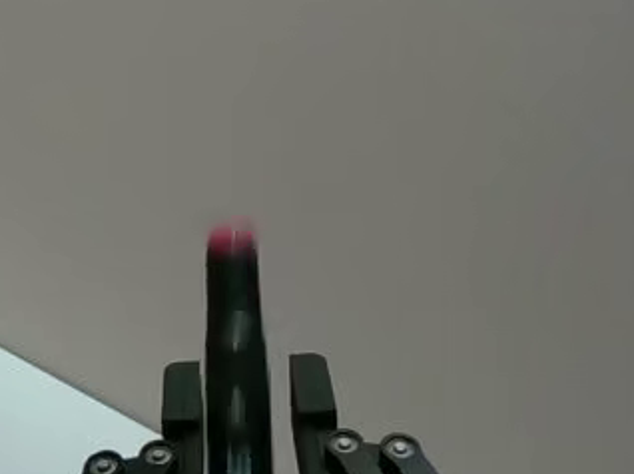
What's the distance from my viewpoint to the spot at pixel (377, 307) in m? Return JSON.
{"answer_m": 0.413}
Where along the depth axis is the spot at pixel (411, 279), counting from the camera in m? Return JSON.
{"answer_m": 0.402}
How far does the camera sit from the spot at pixel (56, 471) in m? Return JSON.
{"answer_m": 0.431}
Find the distance between the spot at pixel (20, 64) and the camera. Answer in m. Return JSON.
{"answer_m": 0.479}
Can you estimate how far the spot at pixel (411, 279) is from the spot at pixel (377, 307) in m? Return JSON.
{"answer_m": 0.024}
